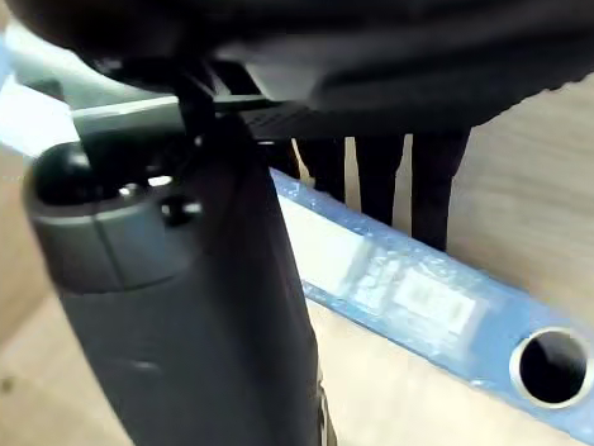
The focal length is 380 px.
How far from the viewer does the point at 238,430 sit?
0.063 meters

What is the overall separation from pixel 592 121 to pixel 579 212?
0.193ft

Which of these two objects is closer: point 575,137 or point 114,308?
point 114,308

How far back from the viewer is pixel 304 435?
71mm

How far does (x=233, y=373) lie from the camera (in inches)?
2.32

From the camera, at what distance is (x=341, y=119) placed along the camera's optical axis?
69 mm

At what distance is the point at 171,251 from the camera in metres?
0.051

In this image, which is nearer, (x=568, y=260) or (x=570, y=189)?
(x=570, y=189)

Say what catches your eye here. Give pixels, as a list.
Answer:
- blue folder [454, 312]

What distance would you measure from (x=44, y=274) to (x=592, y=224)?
42.4 cm

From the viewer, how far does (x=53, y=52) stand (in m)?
0.052

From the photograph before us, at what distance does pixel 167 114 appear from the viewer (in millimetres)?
53

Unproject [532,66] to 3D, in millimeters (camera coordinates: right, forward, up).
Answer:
(30, 47, 20)

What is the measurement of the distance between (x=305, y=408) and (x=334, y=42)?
0.201 ft

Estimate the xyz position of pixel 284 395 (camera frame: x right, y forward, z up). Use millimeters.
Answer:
(-2, 66, -30)

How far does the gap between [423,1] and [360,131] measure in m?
0.031

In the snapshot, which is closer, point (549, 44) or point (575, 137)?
point (549, 44)

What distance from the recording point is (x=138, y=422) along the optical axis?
62 millimetres
